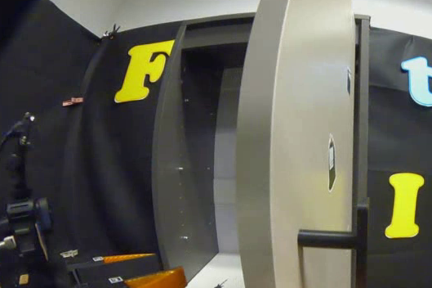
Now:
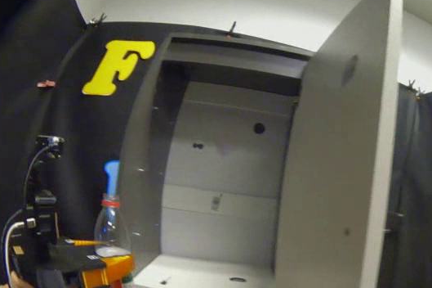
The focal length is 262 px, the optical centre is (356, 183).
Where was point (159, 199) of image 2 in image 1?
[210, 195]
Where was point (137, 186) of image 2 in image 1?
[178, 186]
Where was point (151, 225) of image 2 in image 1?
[202, 225]
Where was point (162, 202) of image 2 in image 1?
[213, 198]
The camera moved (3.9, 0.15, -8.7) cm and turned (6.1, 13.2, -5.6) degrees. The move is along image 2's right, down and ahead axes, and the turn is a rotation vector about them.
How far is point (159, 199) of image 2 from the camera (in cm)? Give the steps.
Match in image 1: (210, 195)
Lens distortion: too large to triangulate
Depth by eye ≈ 58.8 cm
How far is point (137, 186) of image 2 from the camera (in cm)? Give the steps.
Match in image 1: (178, 186)
Lens distortion: too large to triangulate
Depth by eye ≈ 43.2 cm
